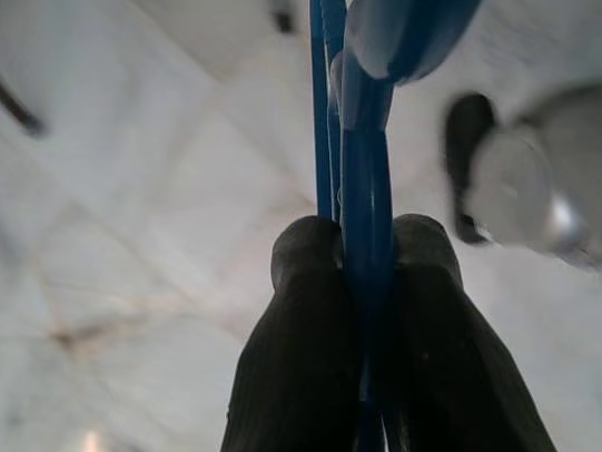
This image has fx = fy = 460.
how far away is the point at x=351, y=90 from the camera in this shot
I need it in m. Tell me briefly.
0.071 m.
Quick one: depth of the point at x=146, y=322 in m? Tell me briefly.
About 0.707 m.
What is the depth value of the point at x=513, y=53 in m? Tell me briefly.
About 0.510 m.
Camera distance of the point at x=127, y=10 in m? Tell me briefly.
It's roughly 0.581 m from the lens.
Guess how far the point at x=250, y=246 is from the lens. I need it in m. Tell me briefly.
0.633 m, roughly.
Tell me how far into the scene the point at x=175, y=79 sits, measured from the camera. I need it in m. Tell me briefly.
The point at x=175, y=79 sits about 0.588 m away.
